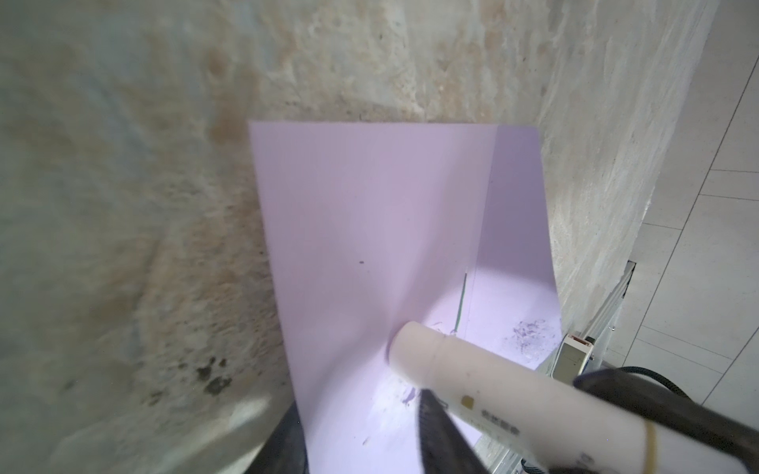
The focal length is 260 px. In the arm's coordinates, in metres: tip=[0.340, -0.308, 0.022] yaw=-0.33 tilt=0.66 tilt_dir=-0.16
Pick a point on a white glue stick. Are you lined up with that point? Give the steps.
White glue stick: at (472, 381)
Spot straight below the gripper: (346, 385)
Offset right in the picture ≈ 0.026 m
Offset up in the picture ≈ 0.013 m
Picture right, in the arm's axes = (cos(yaw), sin(yaw)) = (cos(-0.33), sin(-0.33)) = (0.946, -0.324)
Picture up, in the arm's axes = (-sin(yaw), cos(yaw)) = (0.324, 0.946)
Move = offset right × picture right + offset up × picture up = 0.026 × (0.946, -0.324) + 0.013 × (0.324, 0.946) = (0.029, 0.004) m
New position = tip + move = (0.340, -0.308) + (0.029, 0.004) = (0.369, -0.304) m
Length of the move = √(0.029² + 0.004²) = 0.029 m
Lined up (within 0.02 m)? 0.029 ≥ 0.02, so no
